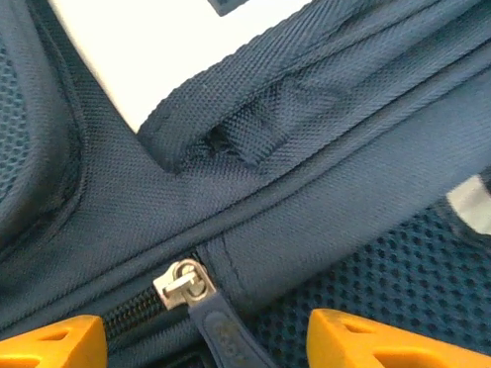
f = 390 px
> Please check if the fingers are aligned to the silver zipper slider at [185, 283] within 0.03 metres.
yes
